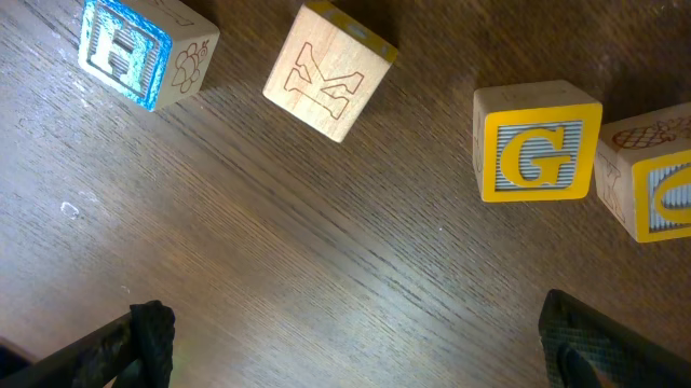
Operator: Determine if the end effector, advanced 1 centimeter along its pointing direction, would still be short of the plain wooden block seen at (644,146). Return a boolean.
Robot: true
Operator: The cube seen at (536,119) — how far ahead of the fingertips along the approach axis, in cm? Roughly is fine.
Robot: ~3 centimeters
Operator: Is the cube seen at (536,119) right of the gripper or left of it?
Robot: right
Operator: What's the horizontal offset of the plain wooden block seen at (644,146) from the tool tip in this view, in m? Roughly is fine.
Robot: 0.09 meters right
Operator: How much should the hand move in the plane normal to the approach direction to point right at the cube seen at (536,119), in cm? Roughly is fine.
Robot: 6 centimeters right and 5 centimeters up
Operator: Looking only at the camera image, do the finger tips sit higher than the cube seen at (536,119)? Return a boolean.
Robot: false
